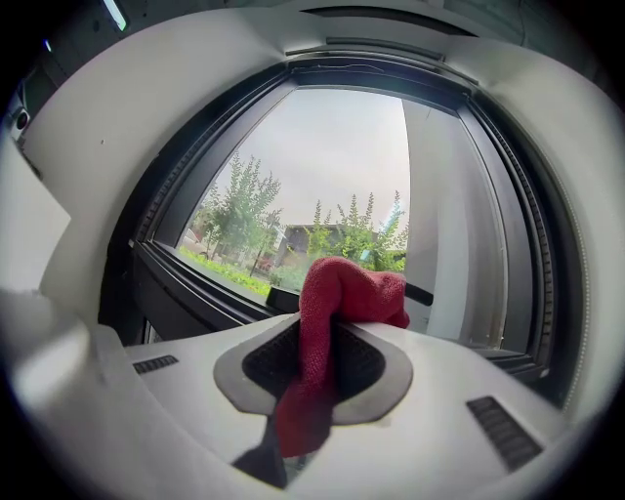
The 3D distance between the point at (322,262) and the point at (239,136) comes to 423 millimeters.
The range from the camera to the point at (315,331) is 85 millimeters.
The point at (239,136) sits 313 millimeters from the camera.
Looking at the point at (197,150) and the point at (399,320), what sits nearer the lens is the point at (399,320).
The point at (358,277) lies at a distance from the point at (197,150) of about 373 millimeters.
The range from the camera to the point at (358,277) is 97 millimeters.
